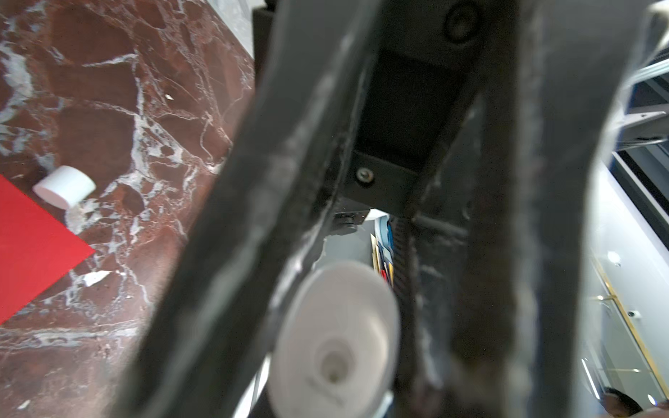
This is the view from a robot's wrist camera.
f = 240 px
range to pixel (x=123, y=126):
240 millimetres.
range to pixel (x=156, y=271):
236 millimetres.
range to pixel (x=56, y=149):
195 millimetres.
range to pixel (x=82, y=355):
181 millimetres.
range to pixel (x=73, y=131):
207 millimetres.
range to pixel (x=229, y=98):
373 millimetres.
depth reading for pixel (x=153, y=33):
290 millimetres.
